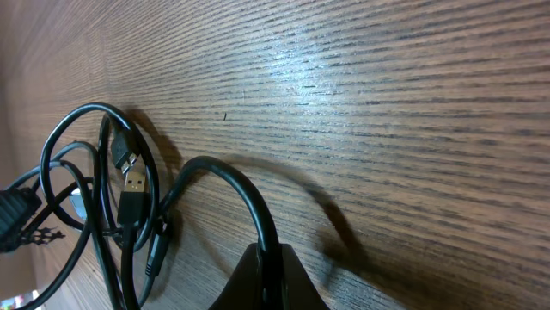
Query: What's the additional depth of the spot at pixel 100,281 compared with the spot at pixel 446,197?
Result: 227 millimetres
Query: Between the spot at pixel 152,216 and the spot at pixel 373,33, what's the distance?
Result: 146 millimetres
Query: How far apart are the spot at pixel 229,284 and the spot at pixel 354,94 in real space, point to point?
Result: 63 millimetres
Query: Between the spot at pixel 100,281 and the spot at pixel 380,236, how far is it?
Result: 325 millimetres
